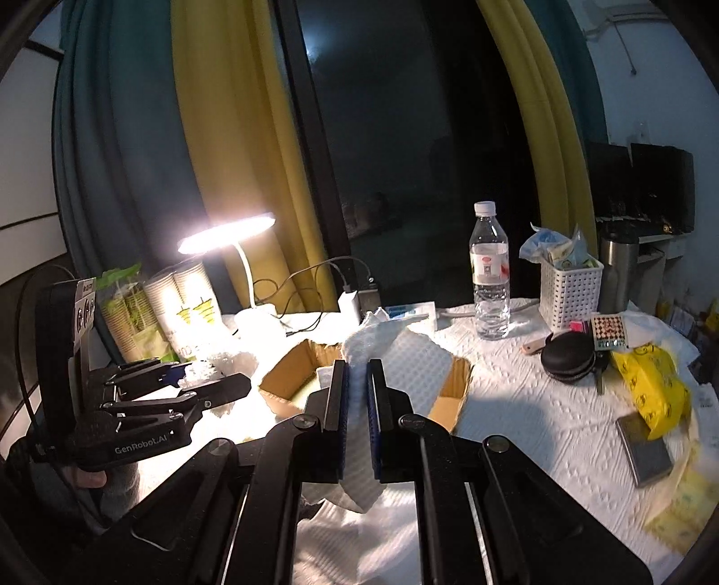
Input: What's the distance to point <437, 454> from the camera position?
1) 24 mm
2) 39 mm
3) 64 mm
Output: 3
Input: Give me the direct distance from point <583, 369> to point <292, 167>.
1) 699 mm
2) 205 mm
3) 111 mm
4) 379 mm
Output: 1
Input: Point <292, 167> — depth?
1) 609 mm
2) 313 mm
3) 2299 mm
4) 1183 mm
Output: 1
